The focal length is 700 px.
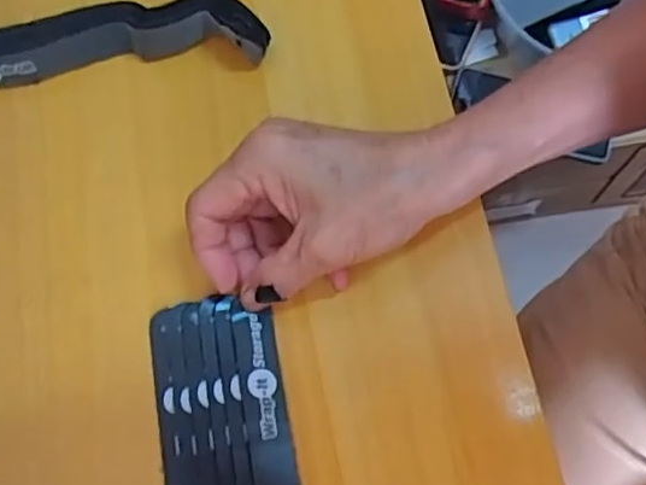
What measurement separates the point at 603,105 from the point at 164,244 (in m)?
0.212

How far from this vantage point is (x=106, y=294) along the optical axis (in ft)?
1.087

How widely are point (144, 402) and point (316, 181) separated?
0.419ft

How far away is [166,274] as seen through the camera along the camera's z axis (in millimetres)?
335

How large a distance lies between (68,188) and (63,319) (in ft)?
0.225

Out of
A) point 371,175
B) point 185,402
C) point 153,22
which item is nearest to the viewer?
point 371,175

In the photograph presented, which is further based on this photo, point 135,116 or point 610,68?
point 135,116

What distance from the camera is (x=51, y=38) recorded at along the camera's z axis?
1.179ft

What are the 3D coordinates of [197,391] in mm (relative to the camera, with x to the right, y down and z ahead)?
(-57, 67, 316)

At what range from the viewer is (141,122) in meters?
0.370

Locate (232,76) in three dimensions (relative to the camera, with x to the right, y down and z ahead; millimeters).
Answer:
(-49, -90, 380)

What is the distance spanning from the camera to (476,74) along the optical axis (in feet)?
2.447

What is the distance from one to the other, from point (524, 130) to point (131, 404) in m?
0.210

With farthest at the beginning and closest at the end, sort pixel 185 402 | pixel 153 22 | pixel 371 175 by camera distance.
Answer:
pixel 153 22 > pixel 185 402 > pixel 371 175

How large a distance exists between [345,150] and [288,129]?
25 millimetres

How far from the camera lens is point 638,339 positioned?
394 mm

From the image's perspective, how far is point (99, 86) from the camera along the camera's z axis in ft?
1.239

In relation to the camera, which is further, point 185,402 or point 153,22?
point 153,22

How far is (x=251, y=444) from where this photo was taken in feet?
1.006

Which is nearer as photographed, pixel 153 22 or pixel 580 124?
pixel 580 124

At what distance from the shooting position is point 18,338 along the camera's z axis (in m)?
0.323

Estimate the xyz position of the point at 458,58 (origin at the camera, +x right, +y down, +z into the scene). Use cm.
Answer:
(14.7, -20.0, 76.2)

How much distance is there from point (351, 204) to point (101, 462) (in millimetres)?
157
